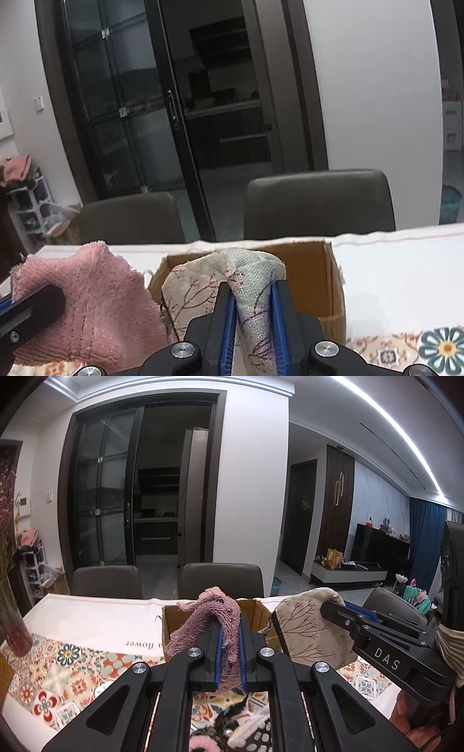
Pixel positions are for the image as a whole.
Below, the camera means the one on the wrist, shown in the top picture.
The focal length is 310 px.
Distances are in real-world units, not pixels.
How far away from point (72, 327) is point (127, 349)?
40mm

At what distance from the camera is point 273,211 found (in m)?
0.769

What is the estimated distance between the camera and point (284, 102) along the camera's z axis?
158.1cm

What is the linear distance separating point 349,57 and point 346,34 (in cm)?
10.8

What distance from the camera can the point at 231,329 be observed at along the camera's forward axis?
92 millimetres

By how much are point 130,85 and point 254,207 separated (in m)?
1.261

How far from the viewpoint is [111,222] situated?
882 millimetres

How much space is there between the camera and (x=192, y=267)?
150 millimetres

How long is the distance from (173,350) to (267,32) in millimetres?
1643

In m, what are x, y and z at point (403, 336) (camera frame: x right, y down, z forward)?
(0.249, 0.215, 0.361)

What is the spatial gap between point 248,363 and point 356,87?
137.8 cm

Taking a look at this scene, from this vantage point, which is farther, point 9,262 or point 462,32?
point 462,32

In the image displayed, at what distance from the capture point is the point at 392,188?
4.550 feet

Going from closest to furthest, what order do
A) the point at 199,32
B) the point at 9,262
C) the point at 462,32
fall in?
the point at 9,262 → the point at 462,32 → the point at 199,32

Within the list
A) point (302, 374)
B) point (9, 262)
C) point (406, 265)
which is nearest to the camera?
point (302, 374)

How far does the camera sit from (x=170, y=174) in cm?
182.2

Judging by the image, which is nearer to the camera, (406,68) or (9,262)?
(406,68)

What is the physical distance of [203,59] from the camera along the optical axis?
353.7cm

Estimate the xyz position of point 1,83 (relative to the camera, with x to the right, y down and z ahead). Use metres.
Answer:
(-1.753, -0.823, 1.755)

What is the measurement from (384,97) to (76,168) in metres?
1.841

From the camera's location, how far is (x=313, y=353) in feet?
0.245

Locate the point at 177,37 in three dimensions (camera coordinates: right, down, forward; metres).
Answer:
(-0.673, -1.829, 3.394)
